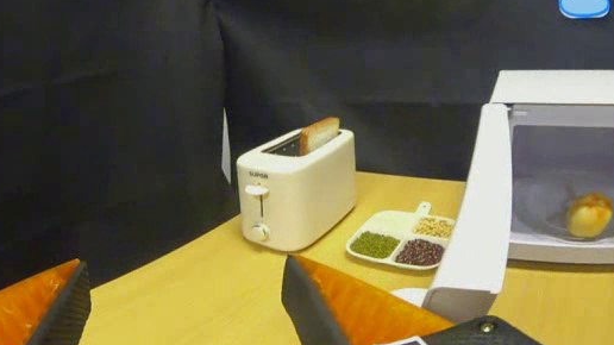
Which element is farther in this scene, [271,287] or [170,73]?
[170,73]

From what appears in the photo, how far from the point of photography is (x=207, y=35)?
36.49 inches

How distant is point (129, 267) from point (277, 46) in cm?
73.5

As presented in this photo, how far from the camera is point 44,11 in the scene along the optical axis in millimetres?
562

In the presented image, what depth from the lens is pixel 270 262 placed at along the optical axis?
576 millimetres

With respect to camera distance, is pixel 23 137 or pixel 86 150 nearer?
pixel 23 137

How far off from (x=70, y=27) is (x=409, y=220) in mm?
769

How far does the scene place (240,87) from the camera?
102.8 cm

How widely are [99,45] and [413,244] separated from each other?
739 mm

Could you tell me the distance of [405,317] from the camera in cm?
11.2

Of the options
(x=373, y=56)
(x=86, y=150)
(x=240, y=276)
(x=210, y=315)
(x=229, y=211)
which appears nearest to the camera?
(x=210, y=315)

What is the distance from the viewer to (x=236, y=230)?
0.672 metres

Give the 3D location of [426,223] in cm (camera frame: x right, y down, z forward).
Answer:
(20.6, 10.1, 63.7)

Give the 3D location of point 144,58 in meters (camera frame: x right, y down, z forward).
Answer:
(-0.360, -0.294, 0.787)

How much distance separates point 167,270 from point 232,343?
0.657 feet

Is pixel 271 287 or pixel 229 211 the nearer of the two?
pixel 271 287

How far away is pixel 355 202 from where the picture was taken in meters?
0.735

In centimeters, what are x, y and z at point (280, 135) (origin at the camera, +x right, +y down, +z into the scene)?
(-7.0, -11.2, 102.3)

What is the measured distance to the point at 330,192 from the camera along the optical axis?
24.60 inches

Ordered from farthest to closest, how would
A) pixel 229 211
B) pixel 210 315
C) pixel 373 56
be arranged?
pixel 229 211
pixel 373 56
pixel 210 315

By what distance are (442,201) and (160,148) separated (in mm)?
643

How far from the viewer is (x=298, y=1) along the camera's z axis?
0.852 metres

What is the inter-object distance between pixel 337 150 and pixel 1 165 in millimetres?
612
